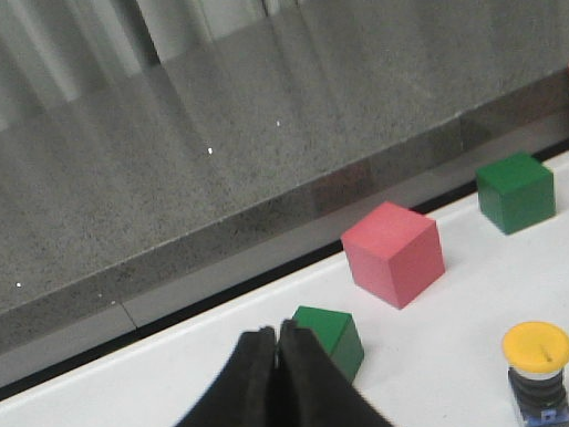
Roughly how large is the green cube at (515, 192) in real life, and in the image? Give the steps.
True size ~ 6.8 cm
Edges: (481, 206), (553, 178)
Apparent size = sqrt((553 - 481)**2 + (206 - 178)**2) = 77 px
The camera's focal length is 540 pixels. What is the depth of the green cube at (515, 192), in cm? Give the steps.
Depth = focal length * true size / apparent size = 540 * 6.8 / 77 = 47.7 cm
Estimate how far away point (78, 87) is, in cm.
102.2
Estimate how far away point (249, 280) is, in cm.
55.8
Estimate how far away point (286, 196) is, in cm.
51.0
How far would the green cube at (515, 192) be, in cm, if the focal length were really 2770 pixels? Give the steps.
Depth = focal length * true size / apparent size = 2770 * 6.8 / 77 = 244.6 cm
